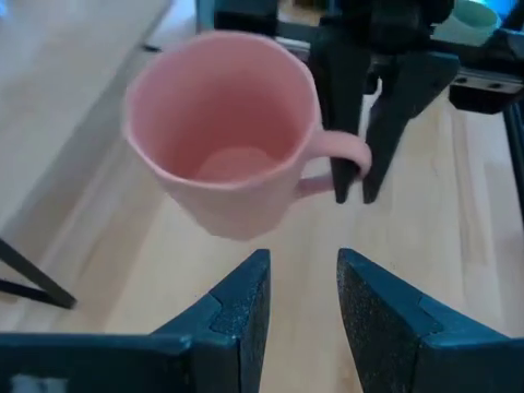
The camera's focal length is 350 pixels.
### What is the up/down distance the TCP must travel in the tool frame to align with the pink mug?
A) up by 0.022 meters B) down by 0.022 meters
A)

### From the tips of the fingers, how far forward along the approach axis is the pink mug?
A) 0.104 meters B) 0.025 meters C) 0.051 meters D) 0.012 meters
A)

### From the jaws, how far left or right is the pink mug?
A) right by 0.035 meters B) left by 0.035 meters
B)

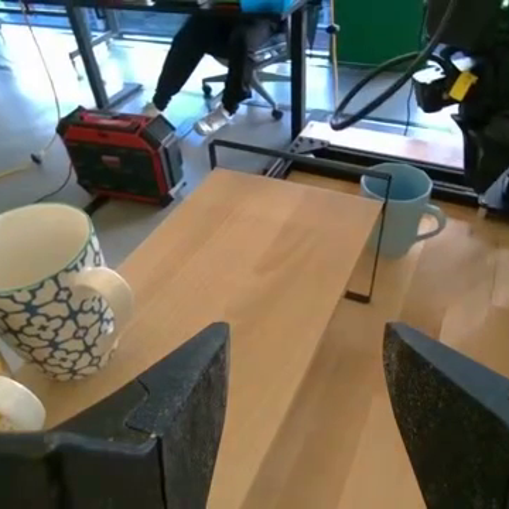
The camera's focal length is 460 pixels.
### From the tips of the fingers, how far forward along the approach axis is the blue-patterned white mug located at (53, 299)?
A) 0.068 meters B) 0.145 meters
B)

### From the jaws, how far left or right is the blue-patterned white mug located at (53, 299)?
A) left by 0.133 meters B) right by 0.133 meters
A)

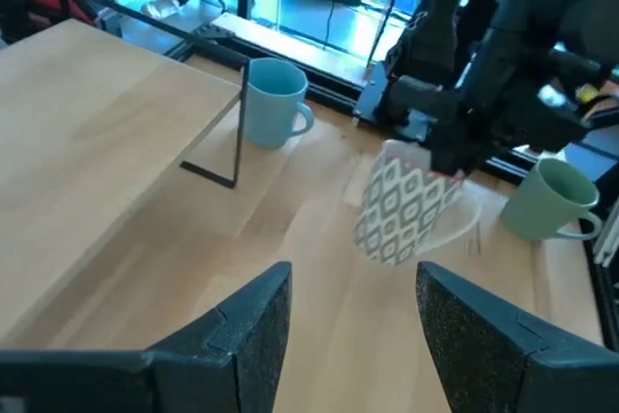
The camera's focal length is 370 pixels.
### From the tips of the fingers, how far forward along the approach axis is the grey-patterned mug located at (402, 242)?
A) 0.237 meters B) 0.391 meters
A)

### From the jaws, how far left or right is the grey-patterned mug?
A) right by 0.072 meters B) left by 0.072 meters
A)

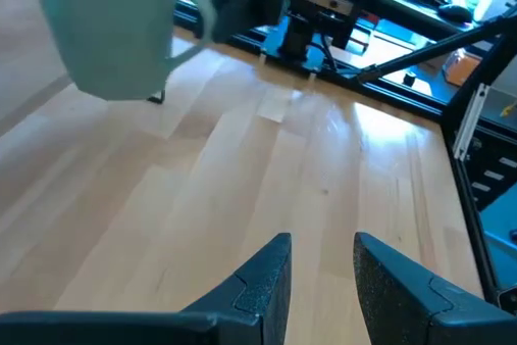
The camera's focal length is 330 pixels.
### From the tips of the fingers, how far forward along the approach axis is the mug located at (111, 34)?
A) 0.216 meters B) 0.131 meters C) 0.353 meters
B)

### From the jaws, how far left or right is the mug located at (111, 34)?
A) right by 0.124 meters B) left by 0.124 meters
B)

